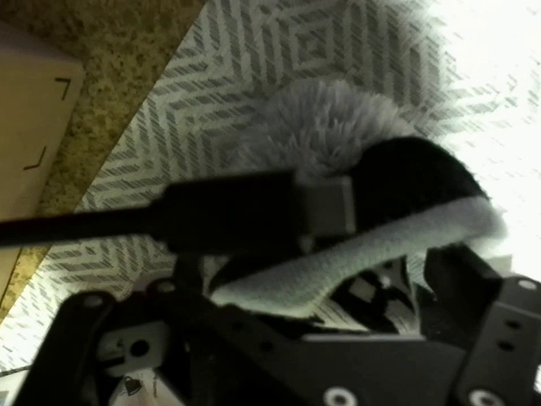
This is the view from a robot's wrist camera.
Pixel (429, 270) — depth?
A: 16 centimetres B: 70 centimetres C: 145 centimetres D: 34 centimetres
A

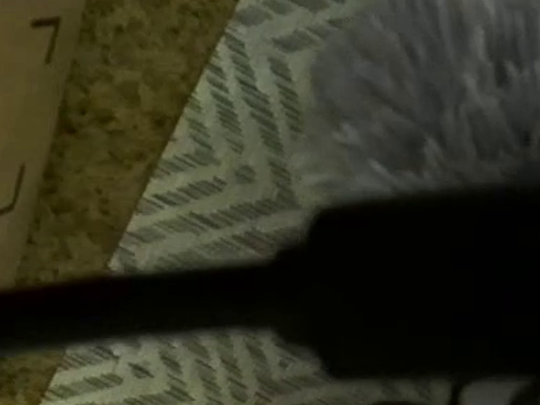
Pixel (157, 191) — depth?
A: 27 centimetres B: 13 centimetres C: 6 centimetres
A

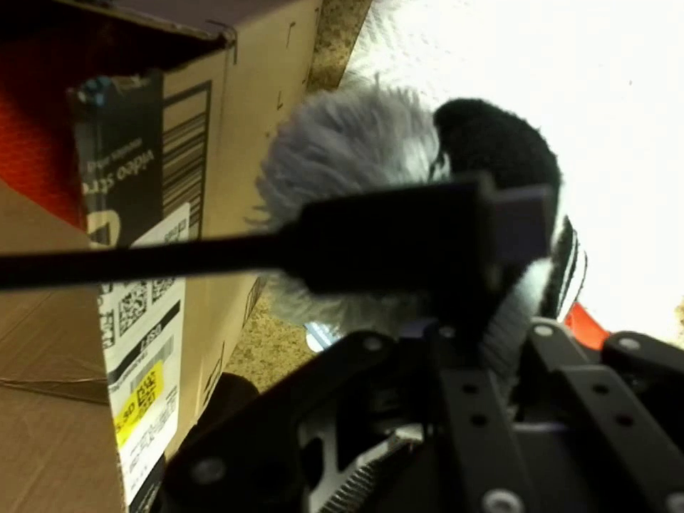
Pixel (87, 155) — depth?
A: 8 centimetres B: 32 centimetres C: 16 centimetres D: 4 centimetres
C

